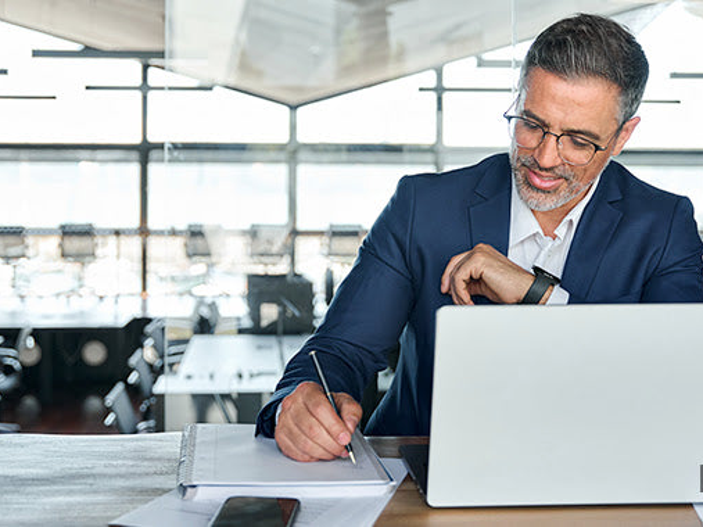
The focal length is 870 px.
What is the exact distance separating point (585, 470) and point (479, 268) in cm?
56

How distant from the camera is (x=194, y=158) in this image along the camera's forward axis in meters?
4.29

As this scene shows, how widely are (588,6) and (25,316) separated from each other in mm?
5867

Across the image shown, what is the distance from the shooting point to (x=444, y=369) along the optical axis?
1.10m

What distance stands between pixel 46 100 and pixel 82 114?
0.47m

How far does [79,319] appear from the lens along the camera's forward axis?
315 inches

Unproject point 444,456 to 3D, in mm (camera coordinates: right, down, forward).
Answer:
(124, 258, 1157)

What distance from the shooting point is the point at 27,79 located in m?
11.2

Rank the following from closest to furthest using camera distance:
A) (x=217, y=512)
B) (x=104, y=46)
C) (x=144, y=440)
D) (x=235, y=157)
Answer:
(x=217, y=512), (x=144, y=440), (x=235, y=157), (x=104, y=46)

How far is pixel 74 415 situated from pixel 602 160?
6260 mm

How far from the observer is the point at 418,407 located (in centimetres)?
190

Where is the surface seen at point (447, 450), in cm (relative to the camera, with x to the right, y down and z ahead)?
(13, 25, 115)

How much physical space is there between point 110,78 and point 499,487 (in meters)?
11.0

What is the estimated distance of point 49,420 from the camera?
22.9ft

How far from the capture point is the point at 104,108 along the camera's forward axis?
1125 cm

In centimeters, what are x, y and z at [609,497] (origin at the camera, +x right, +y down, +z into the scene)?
(36, 32, 120)

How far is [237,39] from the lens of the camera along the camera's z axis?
428 cm

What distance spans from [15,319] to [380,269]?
22.2 feet

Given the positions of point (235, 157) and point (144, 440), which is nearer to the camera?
point (144, 440)

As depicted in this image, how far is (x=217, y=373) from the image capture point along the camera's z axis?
14.5 ft

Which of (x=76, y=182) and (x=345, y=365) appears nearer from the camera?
(x=345, y=365)

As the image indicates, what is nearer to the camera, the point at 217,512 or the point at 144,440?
the point at 217,512

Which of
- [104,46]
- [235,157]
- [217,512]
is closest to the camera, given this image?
[217,512]
